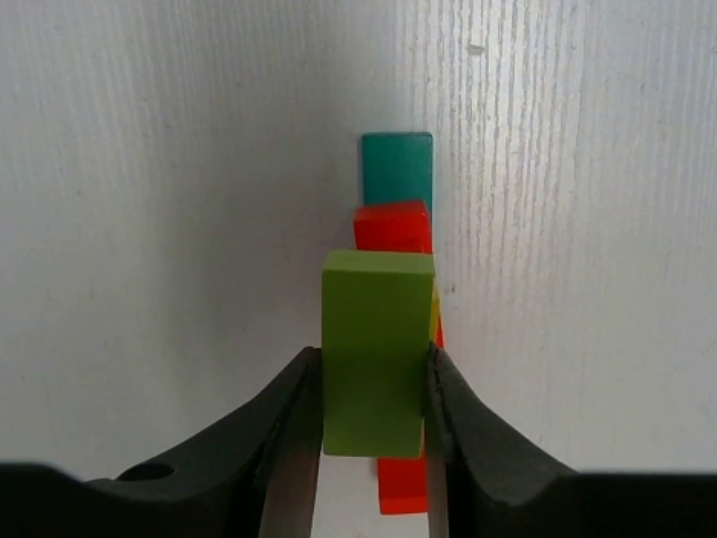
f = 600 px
1. Is point (538, 258) at a shallower depth than point (365, 423)? Yes or no?
No
2. Need depth of the lime-green block located at (374, 354) from the camera. Reply in plain English.
Roughly 14.1 cm.
3. Distance from camera: which is greater, point (471, 452) or point (612, 422)? Reply in plain English.
That would be point (612, 422).
4. From the lime-green block located at (374, 354), how far is point (22, 63)? Reply in plain English.
Straight line: 17.6 cm.
